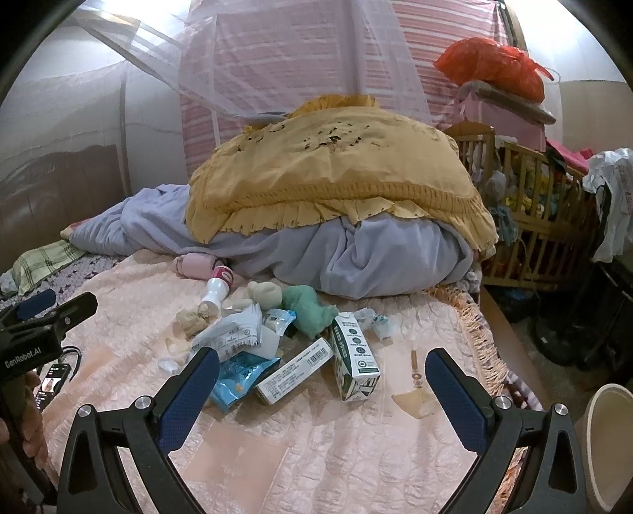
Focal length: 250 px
(1) To reach the green-and-white carton at [354, 352], which way would the blue packet at [241, 374] need to slide across the image, right or left? Answer in JSON.
Solution: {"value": "right"}
(2) Is the beige plush toy at [263, 293] less than 8cm wide from edge to edge? Answer in JSON.
Solution: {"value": true}
(3) To place the blue packet at [241, 374] at the beige plush toy at [263, 293], would a person move it down or up in the picture? Answer in JSON.
Solution: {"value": "up"}
